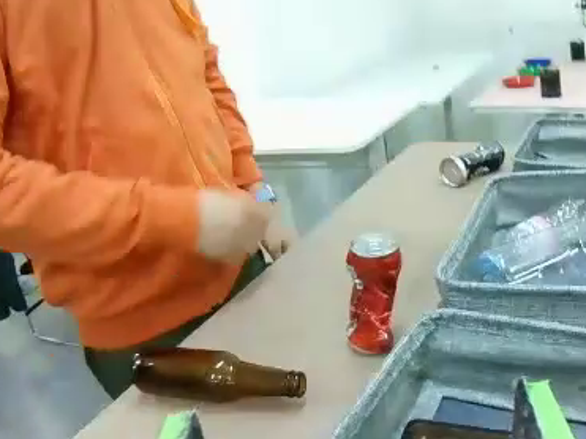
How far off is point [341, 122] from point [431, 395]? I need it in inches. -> 48.3 in
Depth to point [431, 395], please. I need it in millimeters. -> 499 mm
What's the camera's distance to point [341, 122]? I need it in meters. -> 1.642 m
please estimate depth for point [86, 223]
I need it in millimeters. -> 578 mm
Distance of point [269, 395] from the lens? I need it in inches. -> 22.3 in
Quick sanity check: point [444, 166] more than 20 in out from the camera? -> yes
